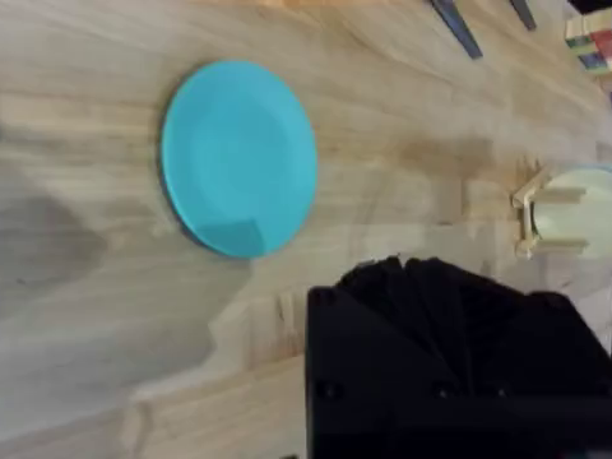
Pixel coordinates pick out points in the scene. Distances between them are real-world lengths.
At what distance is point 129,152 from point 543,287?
2.086 ft

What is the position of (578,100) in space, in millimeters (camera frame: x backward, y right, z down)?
(-748, 432, -205)

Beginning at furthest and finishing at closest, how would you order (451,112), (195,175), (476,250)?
1. (476,250)
2. (451,112)
3. (195,175)

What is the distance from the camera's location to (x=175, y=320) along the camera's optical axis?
258 millimetres

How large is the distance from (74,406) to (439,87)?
396 mm

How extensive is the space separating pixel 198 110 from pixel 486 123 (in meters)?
0.375

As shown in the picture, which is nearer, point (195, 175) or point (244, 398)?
point (195, 175)

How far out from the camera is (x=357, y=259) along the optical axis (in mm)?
371

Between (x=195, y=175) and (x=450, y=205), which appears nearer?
(x=195, y=175)

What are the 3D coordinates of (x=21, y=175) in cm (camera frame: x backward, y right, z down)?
(-20.2, -12.5, -2.4)

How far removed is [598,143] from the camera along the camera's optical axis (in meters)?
0.846

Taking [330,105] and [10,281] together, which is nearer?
[10,281]

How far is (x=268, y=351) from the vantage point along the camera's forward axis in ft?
1.016

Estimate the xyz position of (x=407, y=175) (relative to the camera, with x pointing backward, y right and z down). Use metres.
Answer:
(-0.415, 0.090, -0.048)

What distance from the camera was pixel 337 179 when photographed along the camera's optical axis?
0.350 meters

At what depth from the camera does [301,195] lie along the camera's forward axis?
31.4 centimetres

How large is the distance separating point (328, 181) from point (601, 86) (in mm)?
733

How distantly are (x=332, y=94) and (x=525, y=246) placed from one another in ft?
1.253

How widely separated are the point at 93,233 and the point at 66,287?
2.8cm

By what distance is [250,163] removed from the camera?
28.6 cm

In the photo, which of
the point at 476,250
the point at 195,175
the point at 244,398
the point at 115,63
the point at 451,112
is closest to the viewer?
the point at 115,63

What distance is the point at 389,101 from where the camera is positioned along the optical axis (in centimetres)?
39.2

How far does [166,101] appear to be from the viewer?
0.249m
